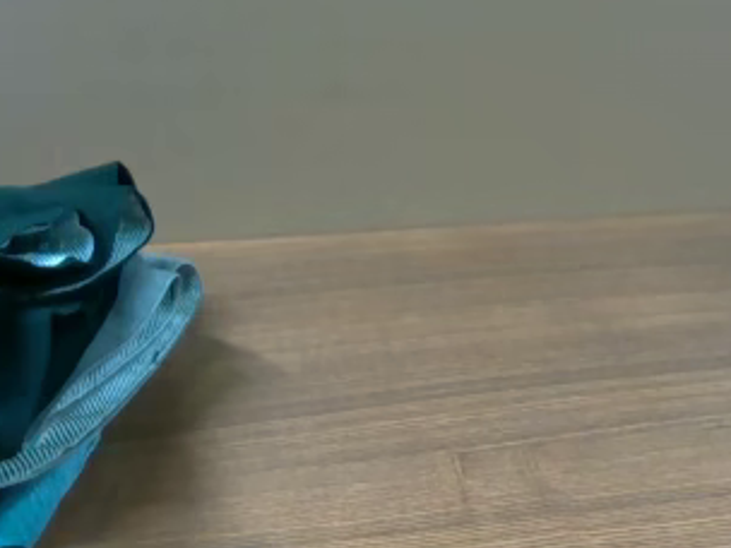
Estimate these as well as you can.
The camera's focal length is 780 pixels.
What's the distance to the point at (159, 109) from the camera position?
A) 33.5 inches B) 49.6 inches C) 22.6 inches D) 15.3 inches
C
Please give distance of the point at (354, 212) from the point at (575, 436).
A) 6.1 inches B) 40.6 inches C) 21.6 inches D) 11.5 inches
D
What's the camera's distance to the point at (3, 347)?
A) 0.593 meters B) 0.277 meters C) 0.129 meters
B
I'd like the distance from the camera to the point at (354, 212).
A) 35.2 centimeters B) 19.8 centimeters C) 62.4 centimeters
C
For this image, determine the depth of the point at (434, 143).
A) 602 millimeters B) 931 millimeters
A
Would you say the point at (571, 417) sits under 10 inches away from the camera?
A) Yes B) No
B
